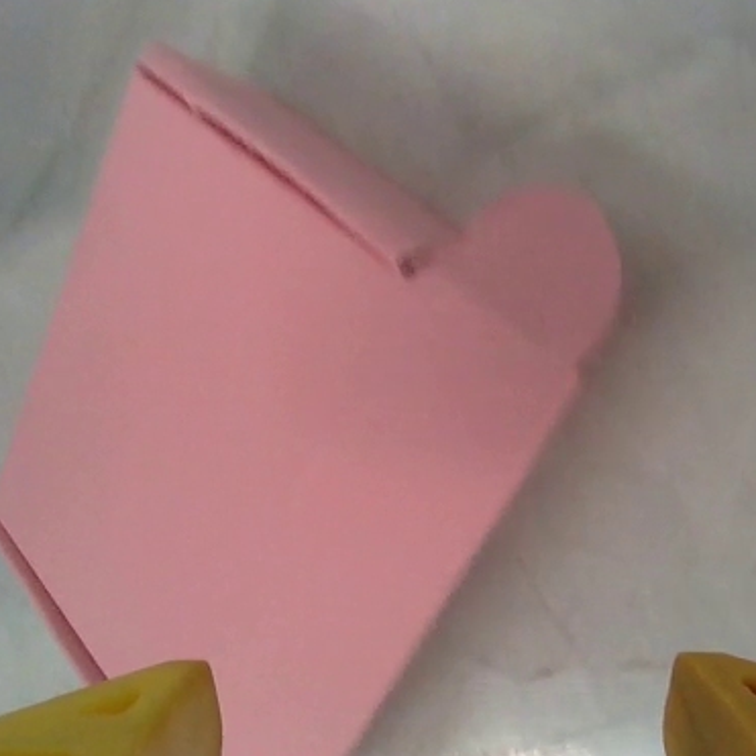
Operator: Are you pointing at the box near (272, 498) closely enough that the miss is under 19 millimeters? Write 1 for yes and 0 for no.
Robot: 0
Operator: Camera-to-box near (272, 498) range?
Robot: roughly 175 millimeters
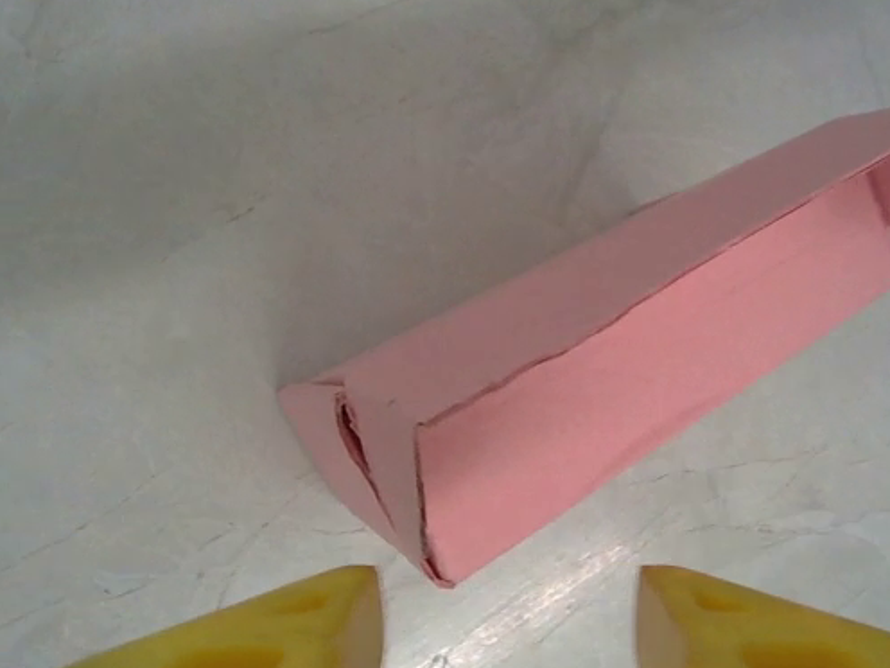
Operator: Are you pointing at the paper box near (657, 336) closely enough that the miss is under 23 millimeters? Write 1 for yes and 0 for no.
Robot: 0
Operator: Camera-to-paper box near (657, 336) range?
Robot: roughly 154 millimeters
